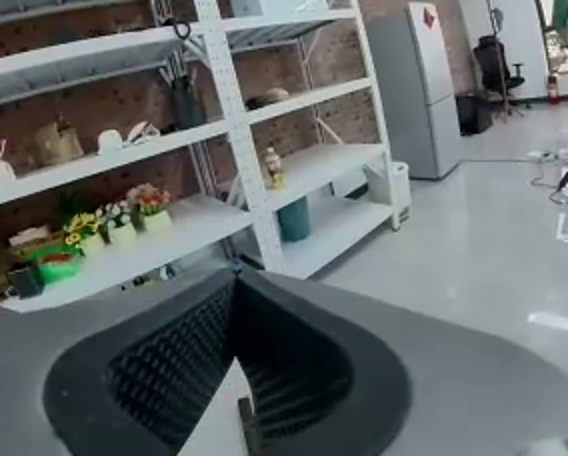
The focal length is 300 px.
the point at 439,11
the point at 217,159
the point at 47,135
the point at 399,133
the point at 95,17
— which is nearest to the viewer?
the point at 47,135

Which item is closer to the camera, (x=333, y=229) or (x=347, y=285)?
(x=347, y=285)

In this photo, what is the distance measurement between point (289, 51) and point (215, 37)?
1.059 metres

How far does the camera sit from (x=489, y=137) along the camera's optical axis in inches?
118.33

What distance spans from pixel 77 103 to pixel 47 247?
0.718 metres

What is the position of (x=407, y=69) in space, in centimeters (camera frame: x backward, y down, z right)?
(-206.7, -116.6, 98.9)

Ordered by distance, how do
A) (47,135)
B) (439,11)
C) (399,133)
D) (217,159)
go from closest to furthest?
(47,135)
(217,159)
(399,133)
(439,11)

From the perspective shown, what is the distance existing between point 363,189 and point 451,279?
1258 mm

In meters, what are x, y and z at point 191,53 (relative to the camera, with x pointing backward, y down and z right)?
(-1.378, -0.918, -0.492)

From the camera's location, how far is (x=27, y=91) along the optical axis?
0.992m

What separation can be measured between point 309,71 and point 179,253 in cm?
153.4

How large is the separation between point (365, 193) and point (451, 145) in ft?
2.789

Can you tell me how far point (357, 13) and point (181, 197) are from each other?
1434mm

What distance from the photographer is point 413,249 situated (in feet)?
5.686

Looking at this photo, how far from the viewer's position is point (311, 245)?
5.579 feet

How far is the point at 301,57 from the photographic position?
1.873m

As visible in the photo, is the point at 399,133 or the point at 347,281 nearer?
the point at 347,281

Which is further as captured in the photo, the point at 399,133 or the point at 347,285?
the point at 399,133

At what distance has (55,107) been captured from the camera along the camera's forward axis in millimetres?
1145

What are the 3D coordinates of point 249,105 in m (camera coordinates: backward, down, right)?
(-1.233, -0.528, -0.147)

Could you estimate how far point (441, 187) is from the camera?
229.7cm

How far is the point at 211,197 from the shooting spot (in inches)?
60.88

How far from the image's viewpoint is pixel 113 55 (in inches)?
33.80
